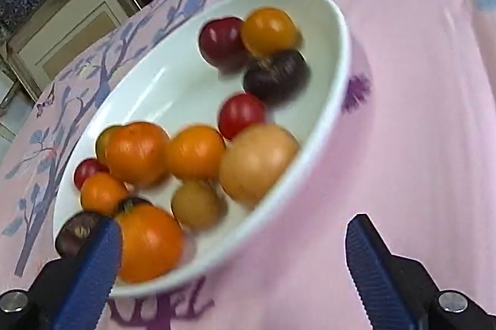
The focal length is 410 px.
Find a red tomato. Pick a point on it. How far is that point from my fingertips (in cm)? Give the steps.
Where the fingertips would meet: pixel (239, 229), depth ≈ 12.9 cm
Red tomato: pixel (242, 110), depth ≈ 23.4 cm
Ahead = object depth − fingertip depth = 23.4 − 12.9 = 10.5 cm
Right of the fingertips ≈ 0.2 cm
Down from the fingertips ≈ -4.1 cm
Total distance = √(ahead² + right² + down²) = √(10.5² + 0.2² + (-4.1)²) = 11.3 cm
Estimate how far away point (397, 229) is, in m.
0.161
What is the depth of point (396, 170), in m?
0.180
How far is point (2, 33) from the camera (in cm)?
147.5
